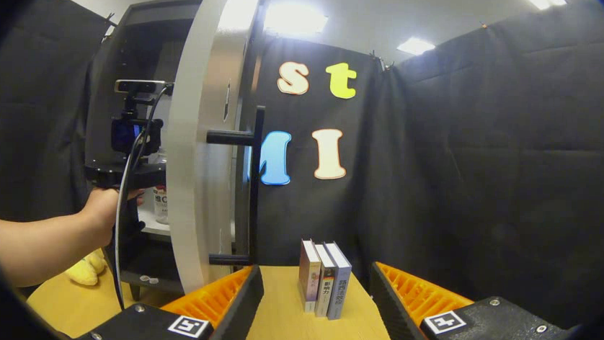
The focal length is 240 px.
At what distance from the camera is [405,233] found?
38.46 inches

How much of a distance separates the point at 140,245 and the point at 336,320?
0.659 metres

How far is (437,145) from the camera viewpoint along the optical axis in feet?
2.841

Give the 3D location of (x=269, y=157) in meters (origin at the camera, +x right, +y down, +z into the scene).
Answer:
(-0.156, -0.069, 1.112)

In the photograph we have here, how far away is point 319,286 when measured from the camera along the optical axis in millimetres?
547

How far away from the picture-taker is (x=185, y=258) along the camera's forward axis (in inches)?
4.08

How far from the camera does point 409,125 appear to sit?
1053mm

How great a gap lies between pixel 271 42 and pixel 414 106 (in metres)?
0.989

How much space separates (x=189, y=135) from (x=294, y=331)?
0.666 meters

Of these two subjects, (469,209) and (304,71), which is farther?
(304,71)

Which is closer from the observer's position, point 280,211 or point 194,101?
point 194,101

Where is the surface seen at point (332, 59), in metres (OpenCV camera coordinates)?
(0.189, -0.802, 1.311)

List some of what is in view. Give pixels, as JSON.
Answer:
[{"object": "white cabinet door", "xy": [203, 173]}]

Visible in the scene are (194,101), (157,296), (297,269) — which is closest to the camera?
(194,101)

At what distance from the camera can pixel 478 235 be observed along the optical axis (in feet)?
2.004

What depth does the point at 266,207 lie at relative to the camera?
1073mm

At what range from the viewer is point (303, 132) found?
1182 millimetres

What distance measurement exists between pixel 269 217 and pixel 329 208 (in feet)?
0.986
